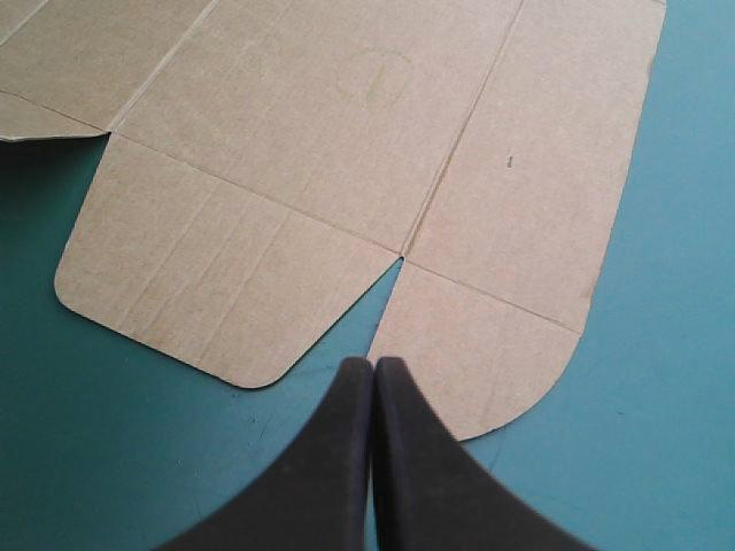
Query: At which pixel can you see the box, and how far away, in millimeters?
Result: (346,138), 304 millimetres
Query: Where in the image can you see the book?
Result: This image doesn't seem to have a book in it.
